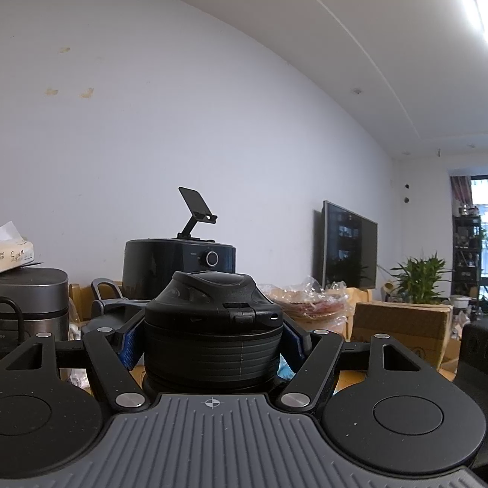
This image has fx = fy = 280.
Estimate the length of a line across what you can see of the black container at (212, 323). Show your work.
Physical span ≈ 5.5 cm
Opposite edges: (144, 332), (282, 332)
Apparent span = 282 - 144 = 138 px
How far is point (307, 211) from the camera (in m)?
1.609
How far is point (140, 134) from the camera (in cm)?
97.3
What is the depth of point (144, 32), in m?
0.936
